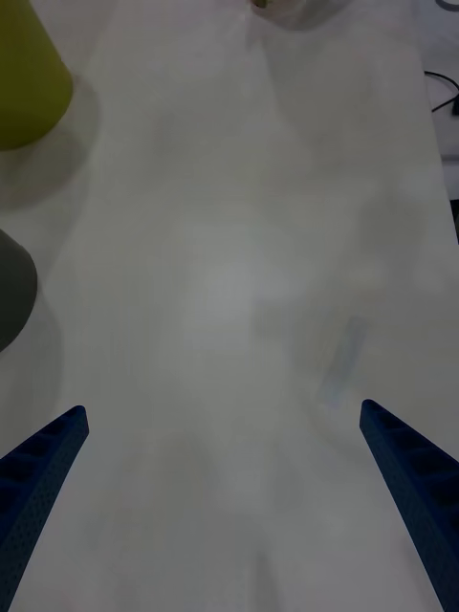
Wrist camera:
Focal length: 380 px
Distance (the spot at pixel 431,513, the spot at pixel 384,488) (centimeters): 24
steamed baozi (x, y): no steamed baozi visible
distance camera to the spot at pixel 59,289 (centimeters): 42
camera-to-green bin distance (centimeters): 43
